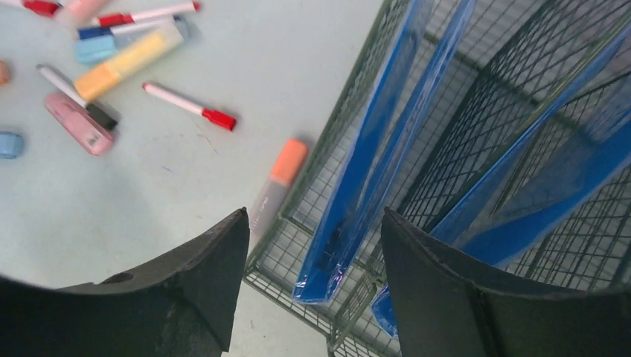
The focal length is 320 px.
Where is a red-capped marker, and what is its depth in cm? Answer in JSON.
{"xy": [219, 118], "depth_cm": 32.1}
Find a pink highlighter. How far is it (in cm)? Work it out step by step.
Location: (88, 133)
Edges: (68, 132), (87, 113)
Apparent span = sqrt((87 - 68)^2 + (132 - 113)^2) = 27 px
Real span: about 2.6 cm
Distance = focal length * real span / apparent span = 320 * 2.6 / 27 = 30.8 cm
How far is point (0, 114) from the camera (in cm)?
33.2
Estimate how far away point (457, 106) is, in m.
0.332
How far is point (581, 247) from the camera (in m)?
0.313
